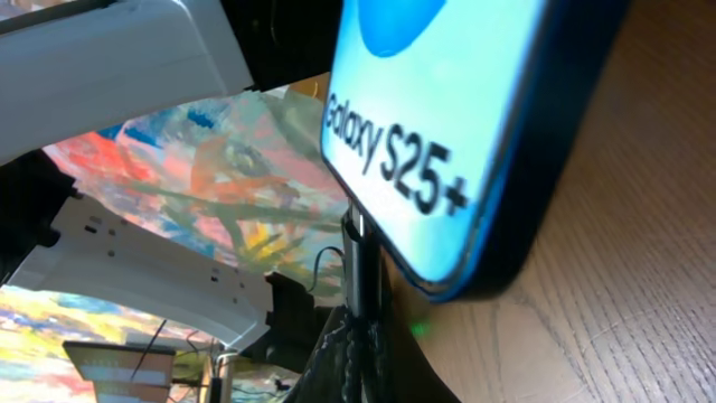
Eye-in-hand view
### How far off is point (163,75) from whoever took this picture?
7.2 in

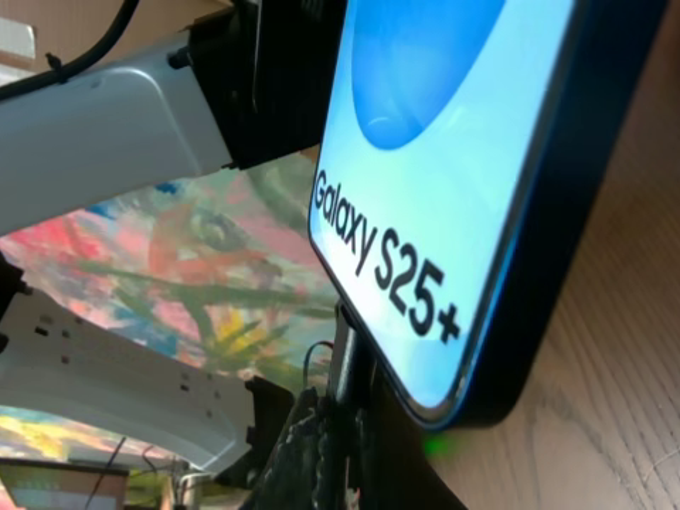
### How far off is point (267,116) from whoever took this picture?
7.8 in

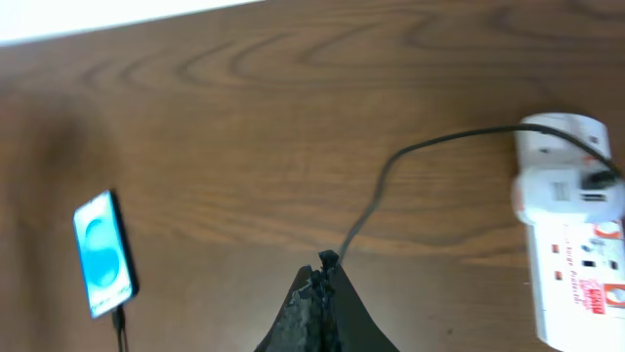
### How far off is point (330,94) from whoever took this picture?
15.7 in

